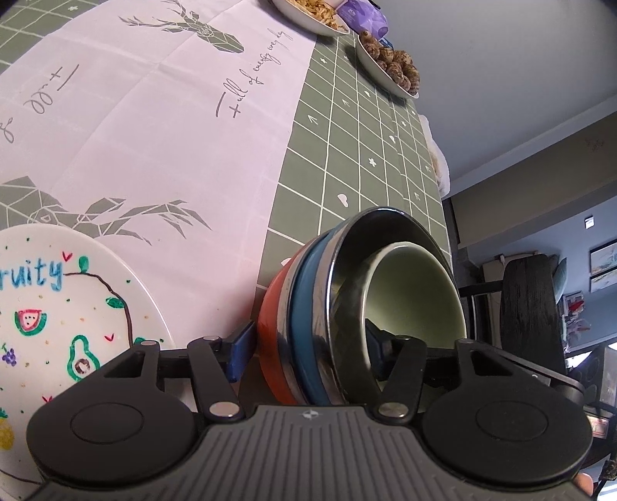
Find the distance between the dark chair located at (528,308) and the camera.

About 67.1 centimeters from the camera.

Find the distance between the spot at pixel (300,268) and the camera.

About 12.6 centimeters from the camera.

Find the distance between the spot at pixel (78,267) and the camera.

About 10.6 centimeters from the camera.

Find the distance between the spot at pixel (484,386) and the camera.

About 6.1 centimeters from the camera.

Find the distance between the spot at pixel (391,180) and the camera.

About 37.0 centimeters from the camera.

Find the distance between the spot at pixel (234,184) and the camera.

About 21.0 centimeters from the camera.

